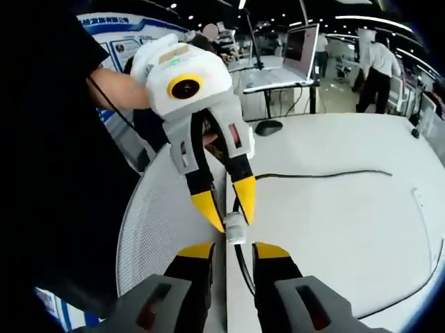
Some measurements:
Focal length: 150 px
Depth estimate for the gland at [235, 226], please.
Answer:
13.4 centimeters
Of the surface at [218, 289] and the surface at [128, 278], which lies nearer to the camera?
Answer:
The surface at [128, 278]
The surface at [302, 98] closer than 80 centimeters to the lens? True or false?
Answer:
False
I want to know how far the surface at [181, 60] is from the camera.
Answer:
7.7 centimeters
